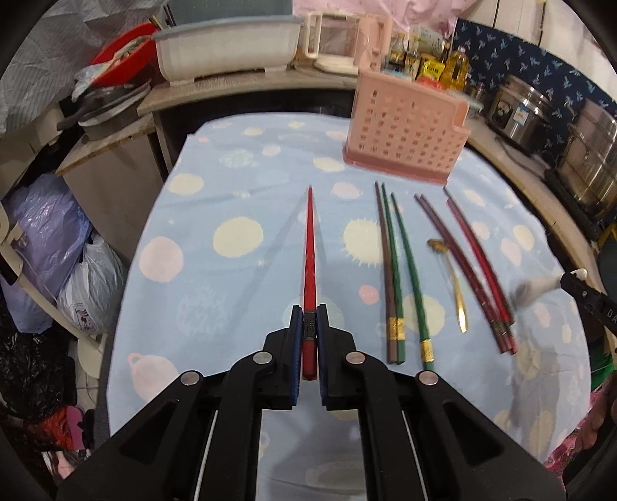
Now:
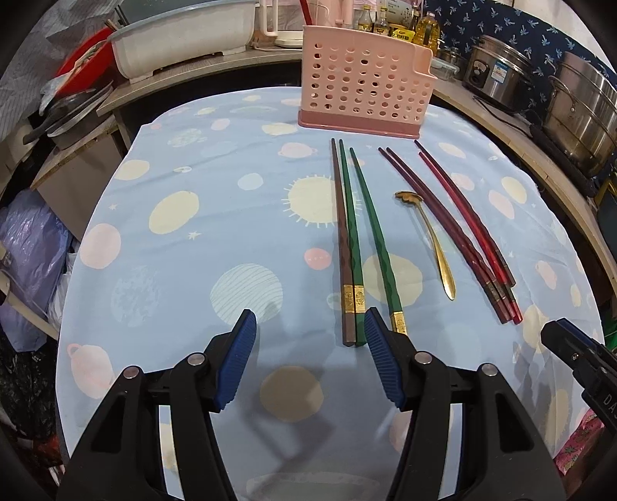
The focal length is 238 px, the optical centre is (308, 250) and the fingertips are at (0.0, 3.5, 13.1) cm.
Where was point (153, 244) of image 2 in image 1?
[219, 266]
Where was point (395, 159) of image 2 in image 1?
[427, 207]
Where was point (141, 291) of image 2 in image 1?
[211, 311]
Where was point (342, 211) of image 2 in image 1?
[387, 255]
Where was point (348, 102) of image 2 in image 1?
[392, 148]
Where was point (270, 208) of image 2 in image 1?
[329, 246]
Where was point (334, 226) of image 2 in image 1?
[381, 267]
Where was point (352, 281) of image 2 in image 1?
[396, 314]
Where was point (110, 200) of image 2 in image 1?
[167, 213]
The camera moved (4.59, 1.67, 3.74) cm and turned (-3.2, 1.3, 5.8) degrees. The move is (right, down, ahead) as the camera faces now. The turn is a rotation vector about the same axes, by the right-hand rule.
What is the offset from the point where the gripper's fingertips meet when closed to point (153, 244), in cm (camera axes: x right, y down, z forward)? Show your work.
In image 1: (219, 266)
Lens distortion: too large to triangulate
Depth by eye ≈ 16.9 cm
Right of the camera ≈ -13.1 cm
Down from the camera ≈ -0.5 cm
Offset = (right, down, depth) - fingertips = (-13.1, -0.5, 16.9) - (0.0, 3.5, 13.1) = (-13.1, -4.0, 3.8) cm
Between the fingers? no
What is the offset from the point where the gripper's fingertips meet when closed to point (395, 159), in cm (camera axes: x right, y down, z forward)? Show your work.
In image 1: (427, 207)
Lens distortion: too large to triangulate
Depth by eye ≈ 25.8 cm
Right of the camera ≈ 10.3 cm
Down from the camera ≈ -10.9 cm
Offset = (right, down, depth) - fingertips = (10.3, -10.9, 25.8) - (0.0, 3.5, 13.1) = (10.3, -14.4, 12.7) cm
Between the fingers? no
